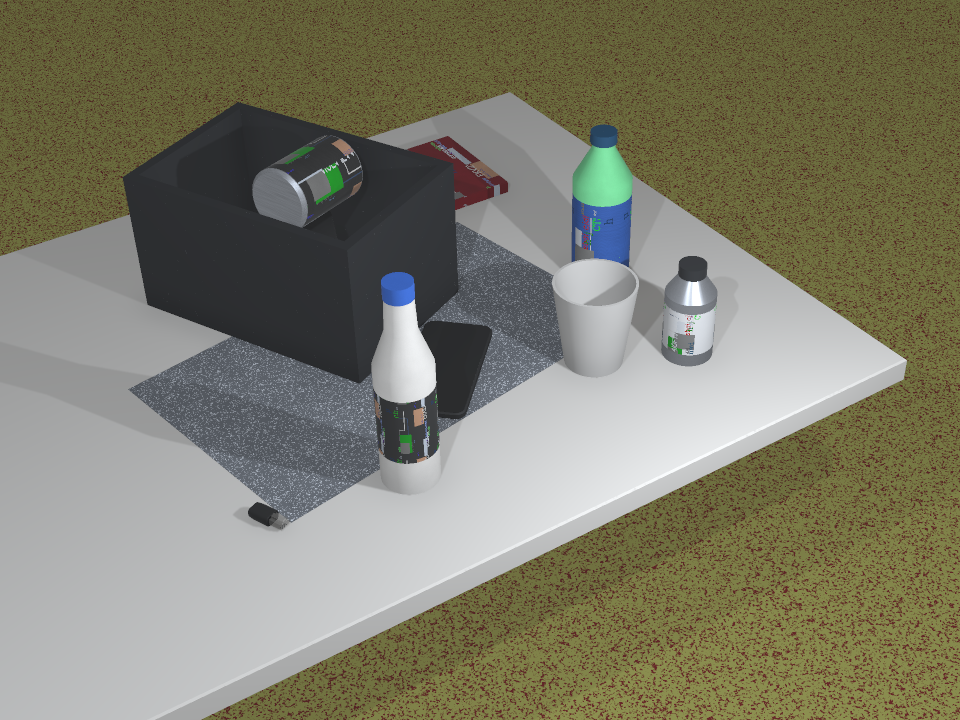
- Check whether the distance from the camera to the spot at 686,547 exceeds 100 centimeters.
= yes
- Tell me the distance between the camera and the bottle seen at 689,314. (Unit: cm)
= 156
- Is it the case that the spot at 237,60 is closer to the camera than the cup seen at 594,326?
= no
- Roughly how far is the cup seen at 594,326 from the bottle seen at 689,314 in the actual scene, in cm?
= 11
